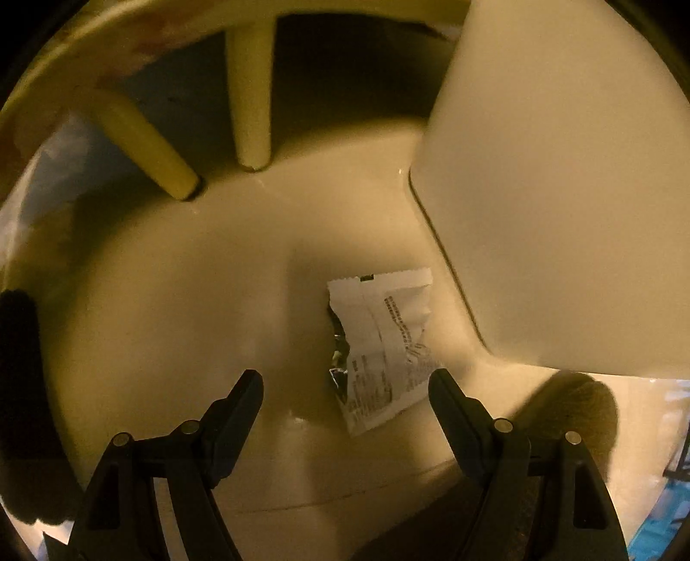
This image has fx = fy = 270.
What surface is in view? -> It is a smooth, pale, slightly shiny floor-like surface that looks yellowish in the warm light.
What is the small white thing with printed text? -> It looks like a small packet or wrapper with crimped ends.
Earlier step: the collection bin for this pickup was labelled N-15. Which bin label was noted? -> N-15
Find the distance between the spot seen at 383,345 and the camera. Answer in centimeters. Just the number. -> 15.6
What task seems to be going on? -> The gripper seems to be reaching down to pick up a small packet.
